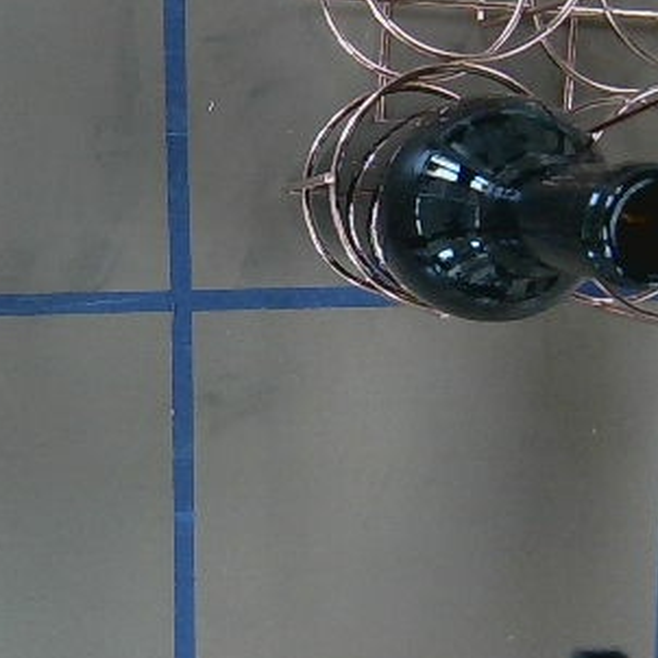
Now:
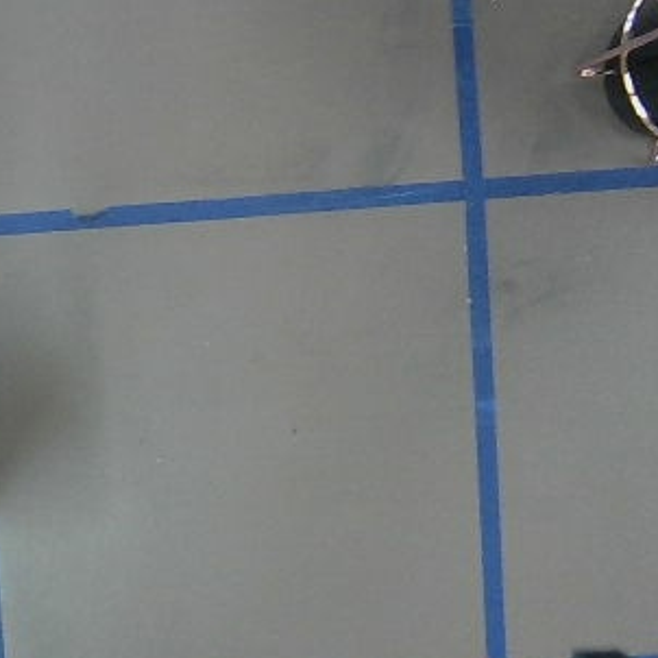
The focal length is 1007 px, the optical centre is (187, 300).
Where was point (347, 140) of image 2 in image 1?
[54, 244]
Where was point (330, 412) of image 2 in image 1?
[27, 516]
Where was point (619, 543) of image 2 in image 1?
out of view
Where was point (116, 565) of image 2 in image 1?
out of view
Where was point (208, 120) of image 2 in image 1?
out of view
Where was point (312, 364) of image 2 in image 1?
[11, 468]
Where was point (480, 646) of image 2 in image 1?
out of view
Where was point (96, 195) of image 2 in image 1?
out of view
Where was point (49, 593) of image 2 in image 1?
out of view
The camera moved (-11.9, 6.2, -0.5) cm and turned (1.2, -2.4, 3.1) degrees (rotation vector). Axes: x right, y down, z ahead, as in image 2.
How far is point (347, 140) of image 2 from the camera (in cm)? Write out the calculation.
In image 1: (54, 244)
Lens distortion: small
Corrected for the turn = (54, 244) rotated by (-1.2, 2.4, -3.1) degrees = (95, 271)
Parallax in x = 95 - 347 = -252 px
Pixels from centre = 95 - 187 = -92 px
Depth = (focal length * move right - pixels from centre * move ahead) / parallax = (1007 * (-11.9) - (-92) * (-0.5)) / (-252) = (-11983.3 - 46) / (-252) = -12029.3 / (-252) = 47.7 cm
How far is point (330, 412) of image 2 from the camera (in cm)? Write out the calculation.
In image 1: (27, 516)
Lens distortion: small
Corrected for the turn = (27, 516) rotated by (-1.2, 2.4, -3.1) degrees = (82, 544)
Parallax in x = 82 - 330 = -248 px
Pixels from centre = 82 - 187 = -105 px
Depth = (focal length * move right - pixels from centre * move ahead) / parallax = (1007 * (-11.9) - (-105) * (-0.5)) / (-248) = (-11983.3 - 52.5) / (-248) = -12035.8 / (-248) = 48.5 cm
